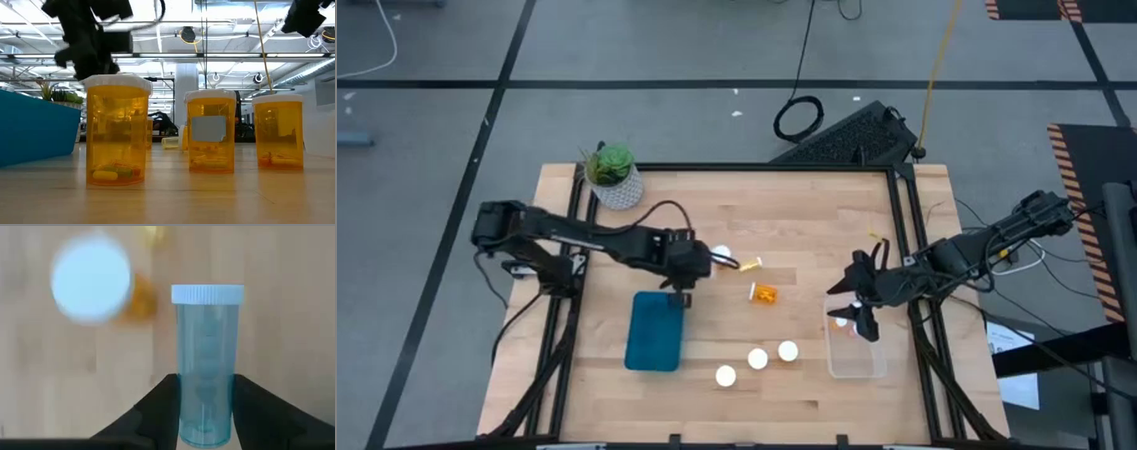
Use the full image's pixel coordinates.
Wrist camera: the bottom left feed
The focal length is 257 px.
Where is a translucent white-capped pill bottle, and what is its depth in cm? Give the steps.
Location: (206, 364)
Opposite edges: (207, 284), (207, 448)
Size in pixels = 448 - 284 = 164 px
Real size ≈ 6.3 cm
Depth = focal length · real size / size in pixels = 257 · 6.3 / 164 = 9.9 cm
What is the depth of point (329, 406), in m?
0.17
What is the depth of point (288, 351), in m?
0.18
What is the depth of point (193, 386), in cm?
9.7
